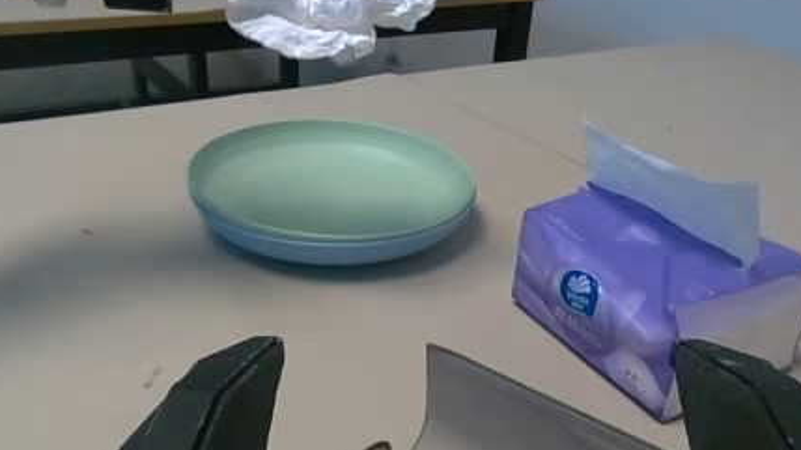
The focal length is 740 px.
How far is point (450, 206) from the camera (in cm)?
48.3
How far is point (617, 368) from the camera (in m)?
0.347
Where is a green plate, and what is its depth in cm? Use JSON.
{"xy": [309, 180], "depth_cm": 52.2}
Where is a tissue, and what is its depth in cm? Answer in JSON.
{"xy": [322, 10], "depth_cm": 33.5}
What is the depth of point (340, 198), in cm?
50.8
